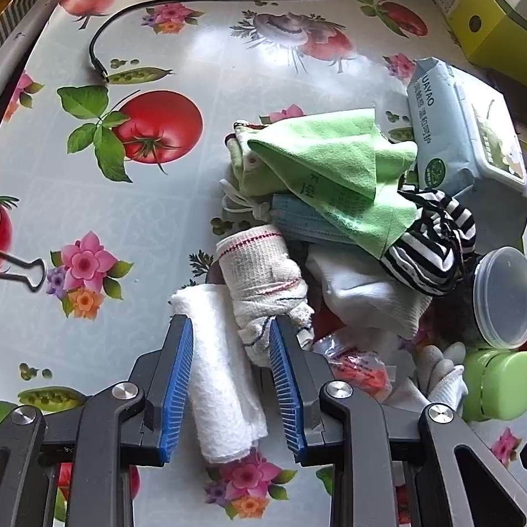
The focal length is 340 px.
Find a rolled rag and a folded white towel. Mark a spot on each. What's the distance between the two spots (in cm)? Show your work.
Rolled rag: pixel (263, 277), depth ≈ 17.9 cm
Folded white towel: pixel (225, 382), depth ≈ 17.4 cm
Gap across the image ≈ 6.1 cm
Depth gap = 17.9 - 17.4 = 0.5 cm
Total distance = √(gap across the image² + depth gap²) = √(6.1² + 0.5²) = 6.1 cm
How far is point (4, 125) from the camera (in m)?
0.226
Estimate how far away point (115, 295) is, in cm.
20.9
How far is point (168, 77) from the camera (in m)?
0.257
